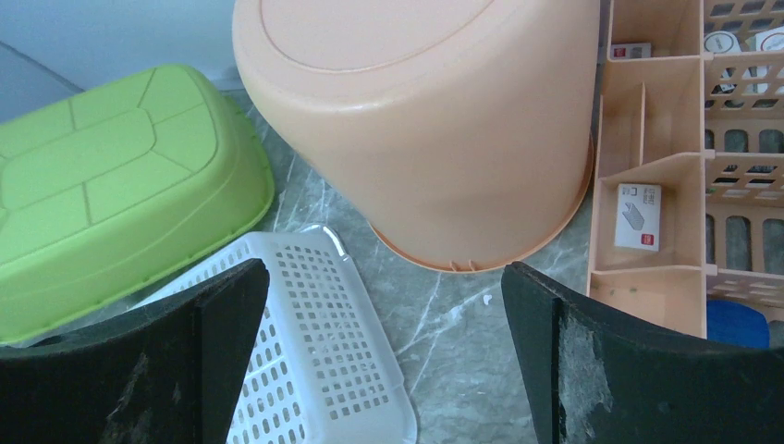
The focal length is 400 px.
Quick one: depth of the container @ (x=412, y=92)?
~173 millimeters.

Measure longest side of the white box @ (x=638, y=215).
~53 millimeters.

